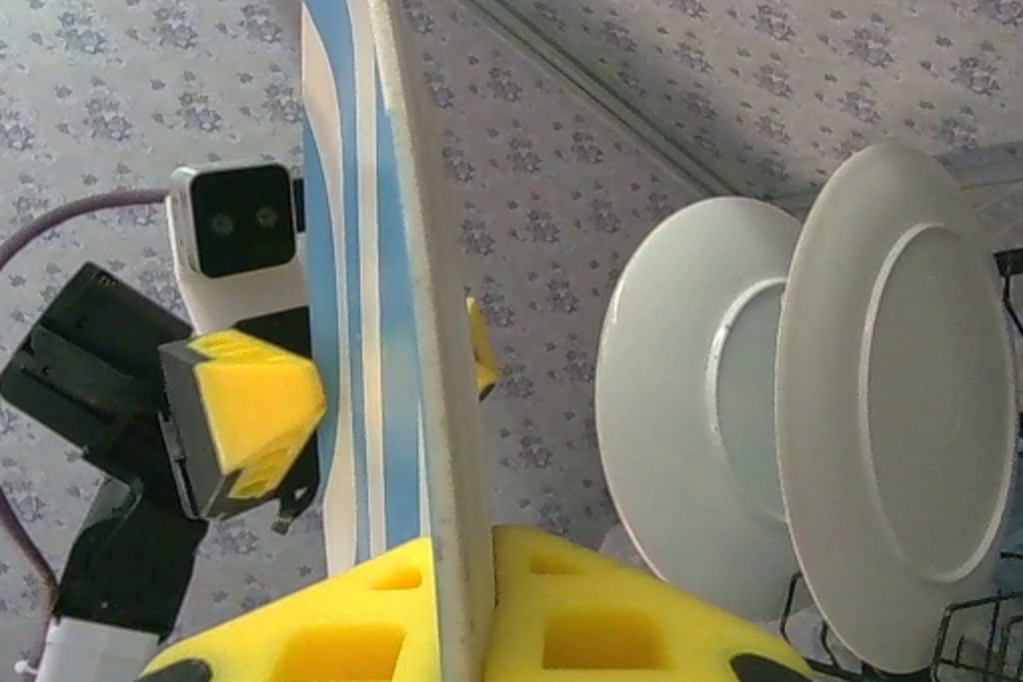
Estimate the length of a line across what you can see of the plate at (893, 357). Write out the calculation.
Real size ≈ 19.2 cm
Edges: (884, 144), (906, 670)
Size in pixels = √((906 - 884)² + (670 - 144)²) = 526 px
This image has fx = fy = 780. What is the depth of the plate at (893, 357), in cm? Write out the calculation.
Depth = focal length · real size / size in pixels = 780 · 19.2 / 526 = 28.5 cm
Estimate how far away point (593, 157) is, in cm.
96.3
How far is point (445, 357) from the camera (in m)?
0.065
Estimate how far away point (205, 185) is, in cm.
29.5
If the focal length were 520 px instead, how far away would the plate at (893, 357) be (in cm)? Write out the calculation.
Depth = focal length · real size / size in pixels = 520 · 19.2 / 526 = 19.0 cm
